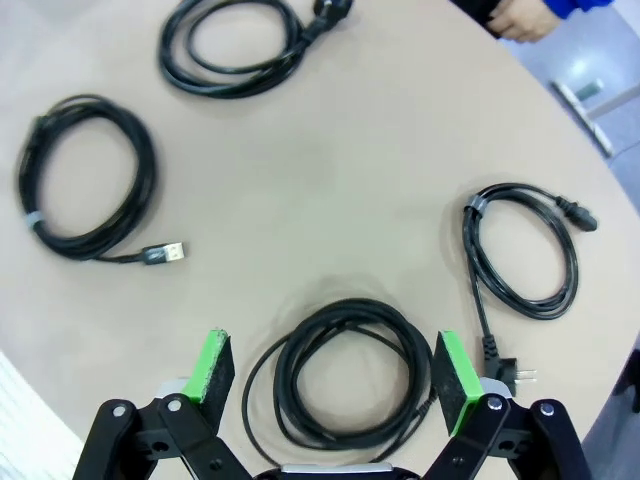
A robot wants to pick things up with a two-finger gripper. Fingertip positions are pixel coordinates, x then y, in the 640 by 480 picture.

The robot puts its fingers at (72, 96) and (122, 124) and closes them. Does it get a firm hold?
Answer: No

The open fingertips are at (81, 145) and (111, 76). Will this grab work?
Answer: Yes

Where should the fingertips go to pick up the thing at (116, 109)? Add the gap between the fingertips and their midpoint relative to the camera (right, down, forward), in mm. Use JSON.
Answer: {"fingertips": [[104, 133], [128, 96]], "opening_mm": 39, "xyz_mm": [-177, -116, 270]}

